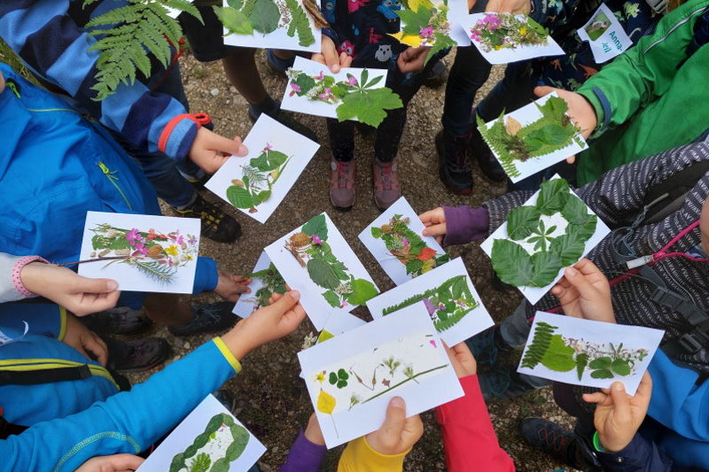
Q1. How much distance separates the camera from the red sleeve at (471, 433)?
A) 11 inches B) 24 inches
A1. B

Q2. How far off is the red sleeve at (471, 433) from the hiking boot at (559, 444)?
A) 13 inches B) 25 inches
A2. A

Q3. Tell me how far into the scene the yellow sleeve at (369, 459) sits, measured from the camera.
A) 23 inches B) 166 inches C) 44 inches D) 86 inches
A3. A

